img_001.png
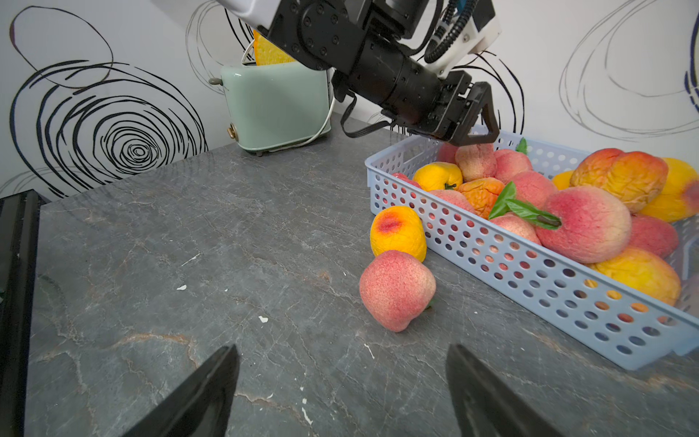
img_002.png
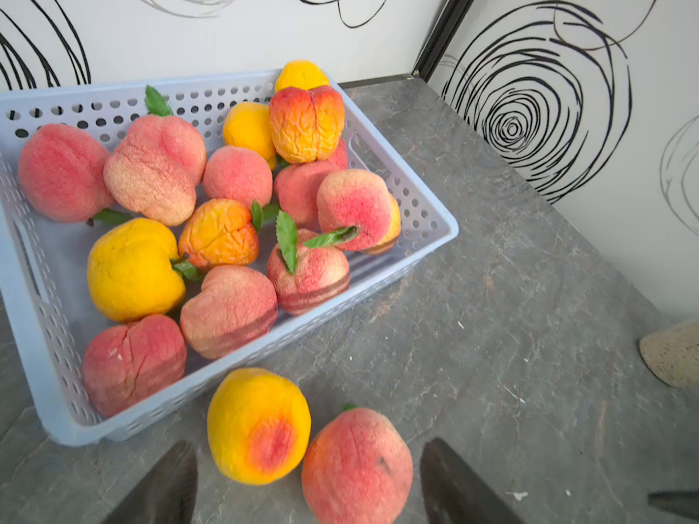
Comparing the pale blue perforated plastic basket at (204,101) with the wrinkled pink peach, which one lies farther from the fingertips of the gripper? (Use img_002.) the pale blue perforated plastic basket
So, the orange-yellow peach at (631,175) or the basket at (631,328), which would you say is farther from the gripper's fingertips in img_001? the orange-yellow peach
